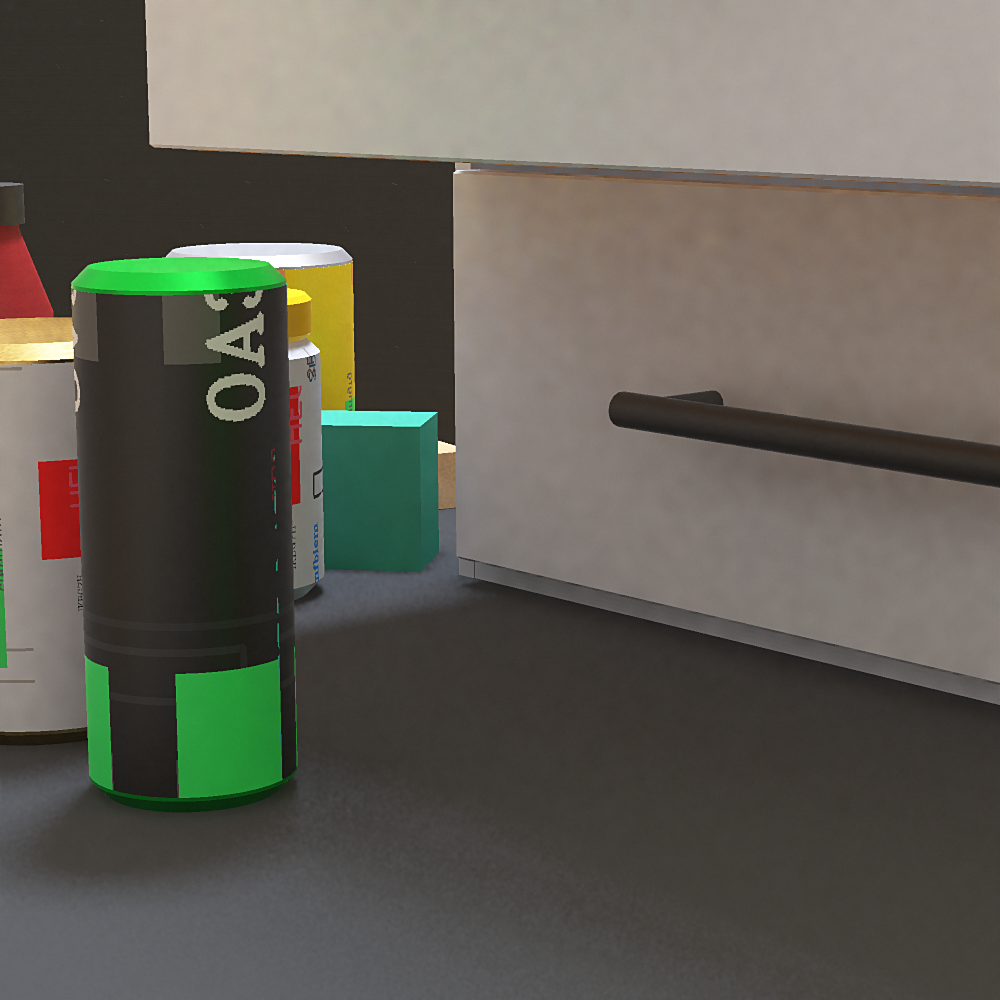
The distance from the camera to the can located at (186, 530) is 59.8 cm.
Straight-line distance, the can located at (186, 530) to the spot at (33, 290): 25.7 cm.
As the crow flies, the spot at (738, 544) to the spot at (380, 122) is 18.1 cm.
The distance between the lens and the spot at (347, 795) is 62.8 cm.
